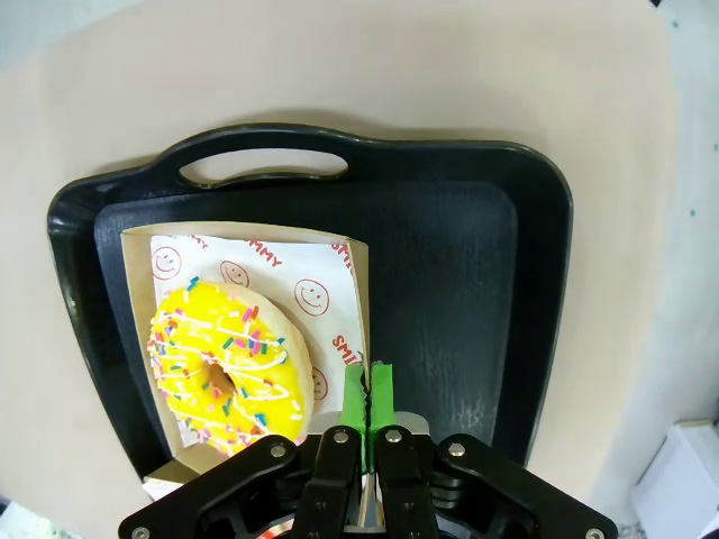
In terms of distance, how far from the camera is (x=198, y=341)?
0.167 metres

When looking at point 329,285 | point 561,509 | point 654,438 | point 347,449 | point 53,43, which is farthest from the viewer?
point 654,438

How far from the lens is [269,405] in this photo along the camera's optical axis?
0.543 ft

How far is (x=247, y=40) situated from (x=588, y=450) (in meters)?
0.341

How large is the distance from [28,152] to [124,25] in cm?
11.7

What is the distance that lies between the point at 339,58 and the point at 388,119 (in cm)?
3.8

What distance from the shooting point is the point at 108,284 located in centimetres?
23.2

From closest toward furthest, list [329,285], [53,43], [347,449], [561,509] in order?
[561,509] < [347,449] < [329,285] < [53,43]

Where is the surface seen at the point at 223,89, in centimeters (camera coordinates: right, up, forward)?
(-7.1, 9.8, 18.6)

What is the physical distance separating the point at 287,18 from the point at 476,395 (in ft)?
0.769

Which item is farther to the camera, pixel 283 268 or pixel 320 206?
pixel 320 206

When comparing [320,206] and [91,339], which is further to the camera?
[91,339]

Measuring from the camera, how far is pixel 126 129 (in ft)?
0.649

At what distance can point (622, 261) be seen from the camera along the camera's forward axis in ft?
0.642

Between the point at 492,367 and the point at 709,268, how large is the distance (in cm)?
131.8

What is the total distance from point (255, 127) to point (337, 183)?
5.2 centimetres

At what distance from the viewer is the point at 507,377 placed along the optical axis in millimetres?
222

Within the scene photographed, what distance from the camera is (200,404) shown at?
0.180 m

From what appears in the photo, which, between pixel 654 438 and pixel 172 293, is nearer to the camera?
pixel 172 293

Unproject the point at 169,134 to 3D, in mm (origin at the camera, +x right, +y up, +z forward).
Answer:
(-105, 80, 197)

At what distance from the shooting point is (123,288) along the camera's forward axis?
0.231 metres

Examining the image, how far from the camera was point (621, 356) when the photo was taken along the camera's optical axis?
8.56 inches

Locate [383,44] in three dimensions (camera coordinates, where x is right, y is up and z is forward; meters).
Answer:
(0.011, 0.112, 0.172)
